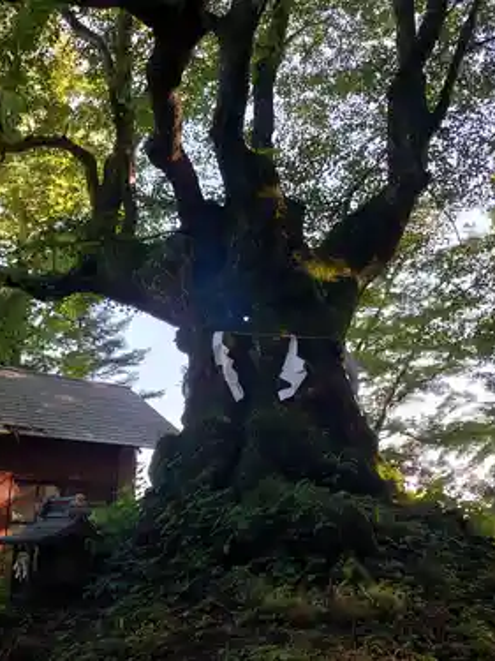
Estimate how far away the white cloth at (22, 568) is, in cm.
656.2
